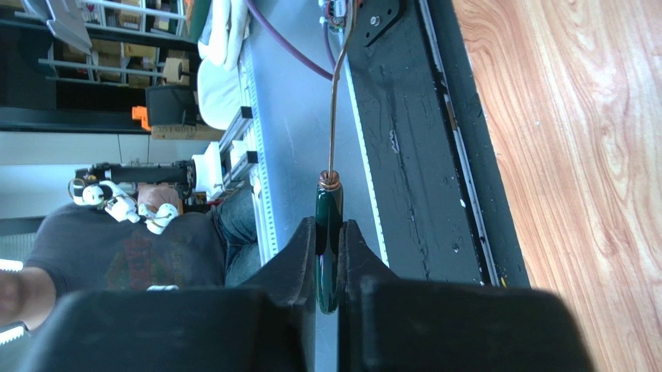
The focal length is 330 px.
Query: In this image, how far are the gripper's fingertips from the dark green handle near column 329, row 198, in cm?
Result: 3 cm
